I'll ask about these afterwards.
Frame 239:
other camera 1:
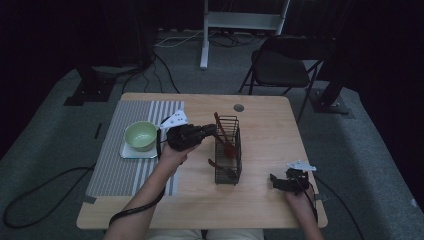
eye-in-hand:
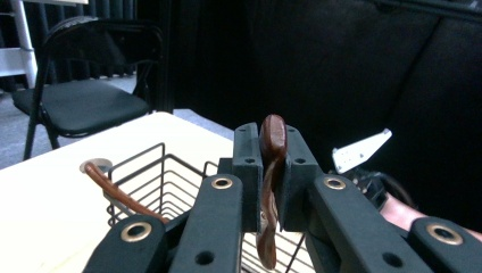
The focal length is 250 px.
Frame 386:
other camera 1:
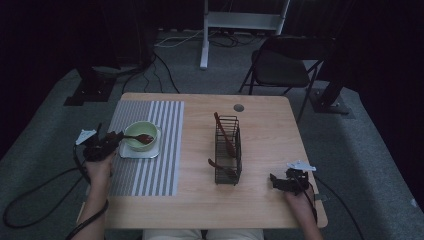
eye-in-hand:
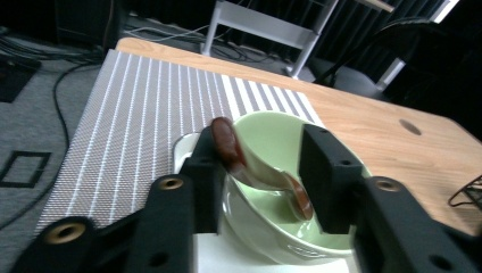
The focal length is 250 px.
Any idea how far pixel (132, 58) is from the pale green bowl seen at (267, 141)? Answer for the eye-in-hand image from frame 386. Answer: About 22.5 centimetres apart.
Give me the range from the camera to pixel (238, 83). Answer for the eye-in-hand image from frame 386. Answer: Its depth is about 38.0 centimetres.
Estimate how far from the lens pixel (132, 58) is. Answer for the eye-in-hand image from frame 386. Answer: 32.7 centimetres.
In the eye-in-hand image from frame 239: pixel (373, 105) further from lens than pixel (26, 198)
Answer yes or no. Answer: Yes.
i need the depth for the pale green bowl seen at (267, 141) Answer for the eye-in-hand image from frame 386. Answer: Somewhere near 22.6 centimetres.
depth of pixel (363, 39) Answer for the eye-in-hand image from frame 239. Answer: Looks like 104.1 centimetres.
